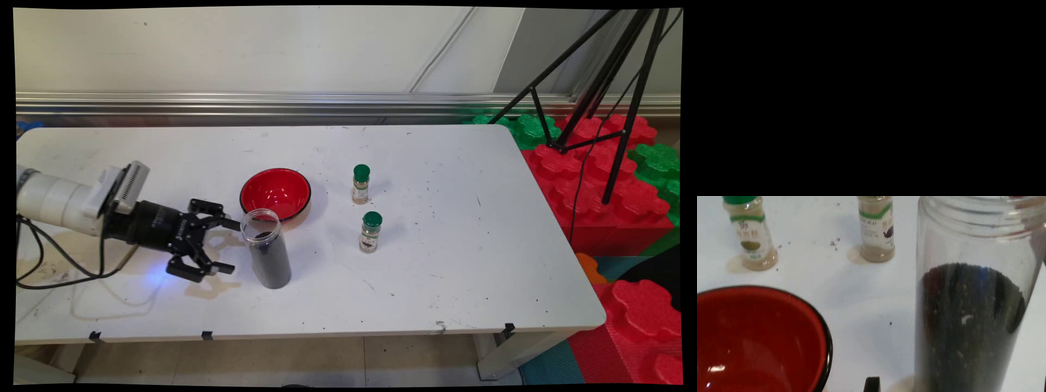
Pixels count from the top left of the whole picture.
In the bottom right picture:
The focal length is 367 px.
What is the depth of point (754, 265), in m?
0.409
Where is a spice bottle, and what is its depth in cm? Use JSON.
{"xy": [876, 220], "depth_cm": 37.9}
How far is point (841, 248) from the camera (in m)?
0.439
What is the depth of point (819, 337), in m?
0.263
